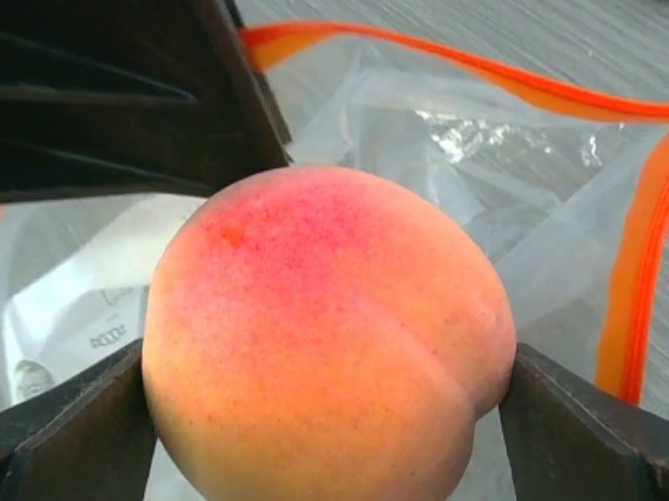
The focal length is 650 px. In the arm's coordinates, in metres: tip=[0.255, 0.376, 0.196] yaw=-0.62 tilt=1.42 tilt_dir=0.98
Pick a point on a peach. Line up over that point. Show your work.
Peach: pixel (323, 346)
Where the gripper would land: (329, 356)
Offset right in the picture ≈ 0.009 m
Offset up in the picture ≈ -0.018 m
Picture right, in the arm's axes = (cos(yaw), sin(yaw)) = (cos(-0.62), sin(-0.62)) = (0.814, -0.581)
Picture up, in the arm's axes = (-sin(yaw), cos(yaw)) = (0.581, 0.814)
Move = offset right × picture right + offset up × picture up = 0.009 × (0.814, -0.581) + (-0.018) × (0.581, 0.814) = (-0.003, -0.020) m
Target = tip + move = (0.255, 0.376) + (-0.003, -0.020) = (0.252, 0.356) m
Distance to move = √((-0.003)² + (-0.020)²) = 0.02022 m
Lined up before the move (within 0.02 m)? 0.02022 ≥ 0.02, so no
